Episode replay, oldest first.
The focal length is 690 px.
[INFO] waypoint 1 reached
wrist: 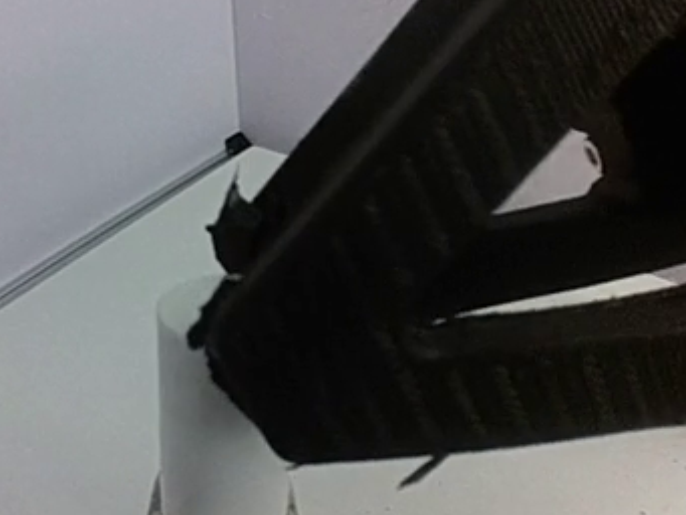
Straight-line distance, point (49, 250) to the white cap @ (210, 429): 658 millimetres.
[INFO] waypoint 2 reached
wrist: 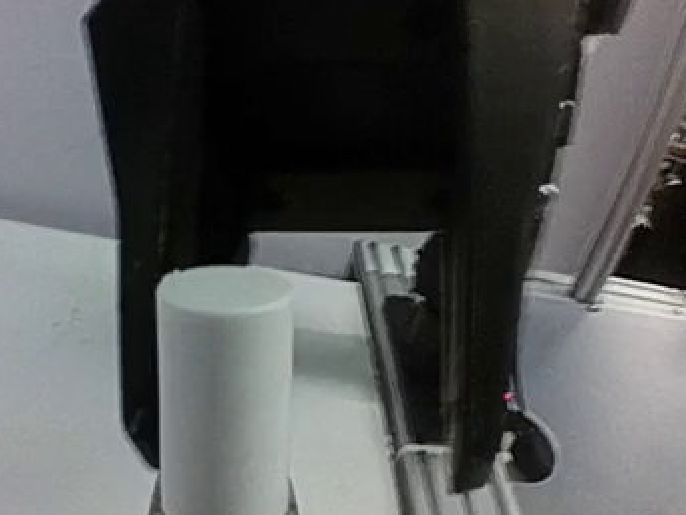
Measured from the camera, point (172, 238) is 99 millimetres away.
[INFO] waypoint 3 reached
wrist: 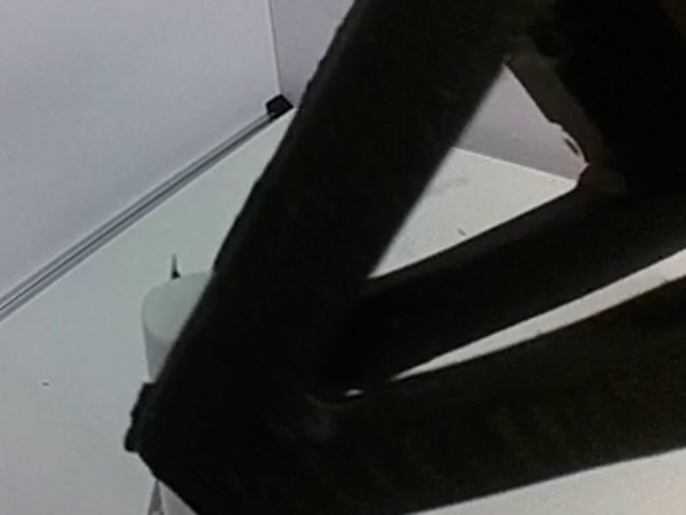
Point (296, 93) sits 860 millimetres from the camera.
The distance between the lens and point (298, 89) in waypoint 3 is 854 millimetres.
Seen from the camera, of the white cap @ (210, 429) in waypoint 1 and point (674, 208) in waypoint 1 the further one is point (674, 208) in waypoint 1.
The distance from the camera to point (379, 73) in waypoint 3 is 44 millimetres.
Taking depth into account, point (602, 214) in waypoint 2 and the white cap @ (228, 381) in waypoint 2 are 822 millimetres apart.
